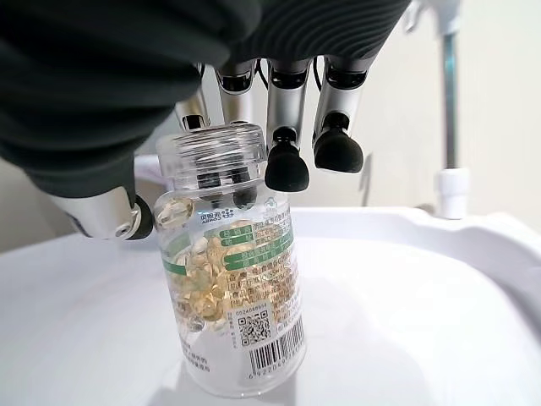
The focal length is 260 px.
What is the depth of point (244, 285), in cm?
8.8
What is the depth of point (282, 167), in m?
0.08
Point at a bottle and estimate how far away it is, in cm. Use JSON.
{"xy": [232, 270], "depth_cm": 8.6}
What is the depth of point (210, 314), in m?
0.09
